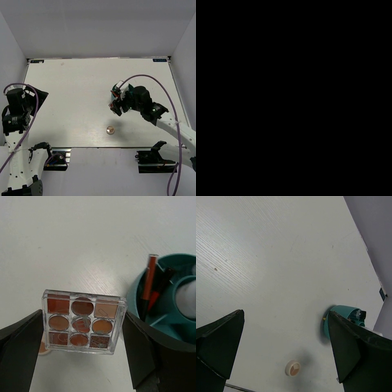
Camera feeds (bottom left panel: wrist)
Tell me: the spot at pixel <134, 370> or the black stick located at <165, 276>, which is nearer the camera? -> The spot at pixel <134, 370> is the nearer one.
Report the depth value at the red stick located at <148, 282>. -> Looks like 9.2 inches.
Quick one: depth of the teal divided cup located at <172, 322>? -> I'd estimate 9.5 inches.
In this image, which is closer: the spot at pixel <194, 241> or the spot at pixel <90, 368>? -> Pretty sure it's the spot at pixel <90, 368>.
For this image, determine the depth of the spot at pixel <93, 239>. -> Close to 13.7 inches.
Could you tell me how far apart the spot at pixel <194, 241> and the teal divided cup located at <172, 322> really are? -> The distance is about 8.7 inches.
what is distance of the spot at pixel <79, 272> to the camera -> The spot at pixel <79, 272> sits about 13.1 inches away.
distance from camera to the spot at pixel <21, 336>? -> It's about 3.8 inches away.
